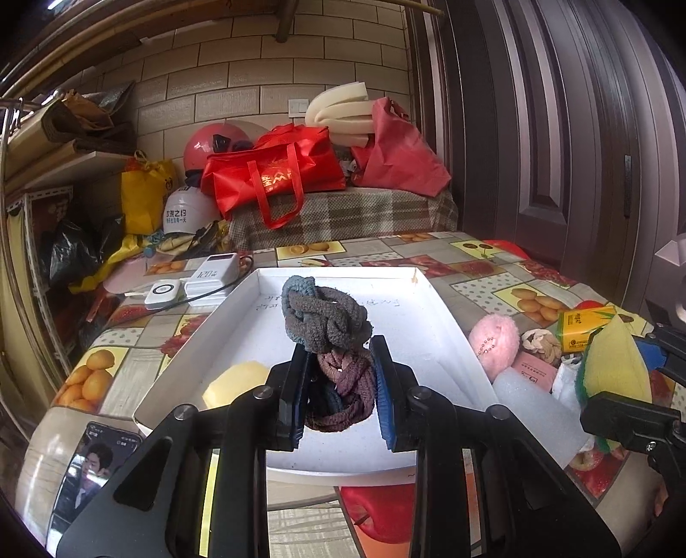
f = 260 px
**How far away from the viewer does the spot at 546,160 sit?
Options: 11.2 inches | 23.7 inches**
23.7 inches

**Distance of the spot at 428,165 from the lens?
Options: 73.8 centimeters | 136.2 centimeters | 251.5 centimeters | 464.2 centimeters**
73.8 centimeters

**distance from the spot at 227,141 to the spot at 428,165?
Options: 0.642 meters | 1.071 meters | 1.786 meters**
0.642 meters

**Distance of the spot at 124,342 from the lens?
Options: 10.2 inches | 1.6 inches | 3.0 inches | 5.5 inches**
10.2 inches

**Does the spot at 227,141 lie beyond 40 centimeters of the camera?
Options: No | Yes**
Yes

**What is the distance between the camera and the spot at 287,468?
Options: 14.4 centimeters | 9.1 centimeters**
14.4 centimeters

